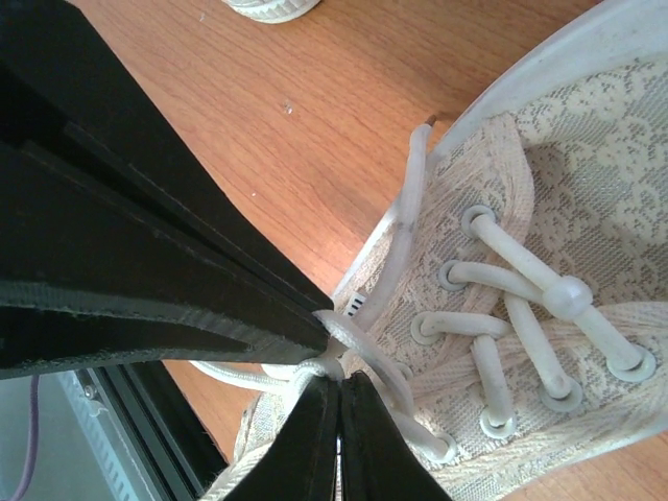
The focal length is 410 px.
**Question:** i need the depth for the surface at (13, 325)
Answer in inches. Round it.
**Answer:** 3

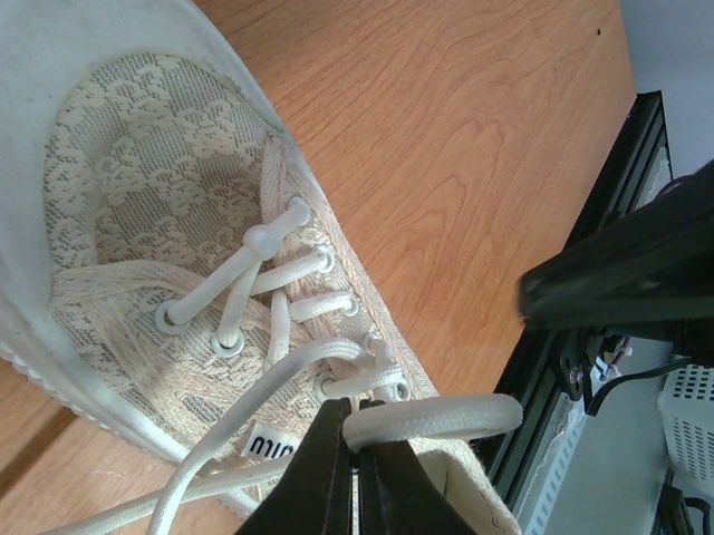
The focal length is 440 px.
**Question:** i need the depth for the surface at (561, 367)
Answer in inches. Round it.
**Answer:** 14

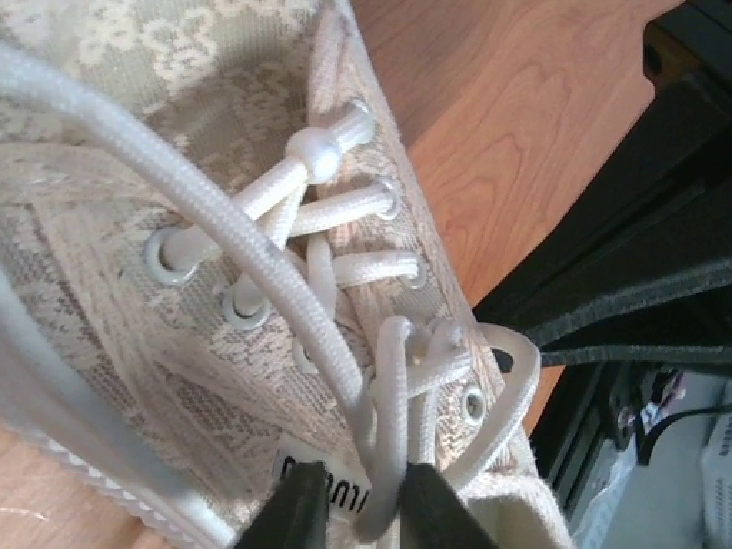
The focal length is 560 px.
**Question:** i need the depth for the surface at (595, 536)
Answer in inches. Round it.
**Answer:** 15

